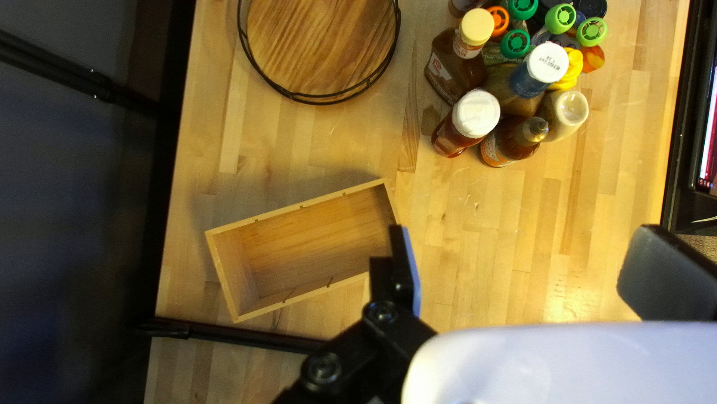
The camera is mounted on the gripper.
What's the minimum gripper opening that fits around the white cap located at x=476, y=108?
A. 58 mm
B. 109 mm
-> A
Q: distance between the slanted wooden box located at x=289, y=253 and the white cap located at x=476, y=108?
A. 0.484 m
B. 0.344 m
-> B
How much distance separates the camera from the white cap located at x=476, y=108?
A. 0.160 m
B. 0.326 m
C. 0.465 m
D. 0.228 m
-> C
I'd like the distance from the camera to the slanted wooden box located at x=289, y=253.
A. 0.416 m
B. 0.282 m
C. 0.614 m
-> C
